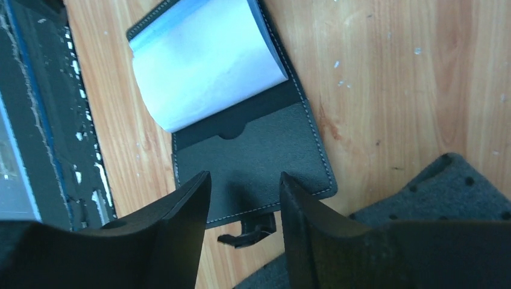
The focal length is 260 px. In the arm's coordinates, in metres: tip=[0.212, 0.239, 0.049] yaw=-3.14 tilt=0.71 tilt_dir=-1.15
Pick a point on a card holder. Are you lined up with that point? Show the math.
Card holder: pixel (256, 141)
Spot straight below the gripper: (250, 169)
Error right in the picture ≈ 0.002 m
Error up in the picture ≈ 0.017 m
Picture right, in the arm's axes = (cos(yaw), sin(yaw)) = (cos(-3.14), sin(-3.14)) = (-1.000, -0.002)
Picture up, in the arm's axes = (-sin(yaw), cos(yaw)) = (0.002, -1.000)
Move = error right × picture right + error up × picture up = 0.002 × (-1.000, -0.002) + 0.017 × (0.002, -1.000) = (-0.002, -0.017) m
Goal = tip + move = (0.212, 0.239) + (-0.002, -0.017) = (0.210, 0.222) m
Distance to move = √((-0.002)² + (-0.017)²) = 0.017 m
Lined up (within 0.02 m)? 0.017 < 0.02, so yes
